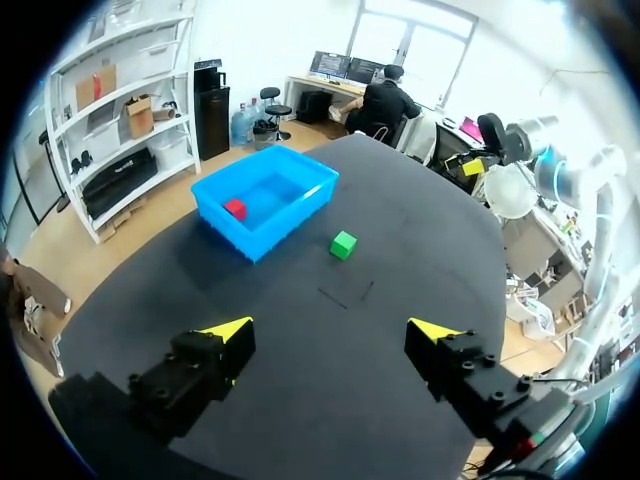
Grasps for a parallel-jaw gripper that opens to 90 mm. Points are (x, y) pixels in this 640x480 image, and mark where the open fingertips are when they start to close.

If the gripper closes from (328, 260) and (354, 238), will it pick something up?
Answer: Yes

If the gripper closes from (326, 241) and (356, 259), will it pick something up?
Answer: Yes

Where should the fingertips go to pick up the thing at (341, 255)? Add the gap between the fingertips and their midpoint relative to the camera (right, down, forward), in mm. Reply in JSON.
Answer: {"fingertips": [[329, 240], [355, 256]], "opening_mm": 52, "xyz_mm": [21, 7, 357]}

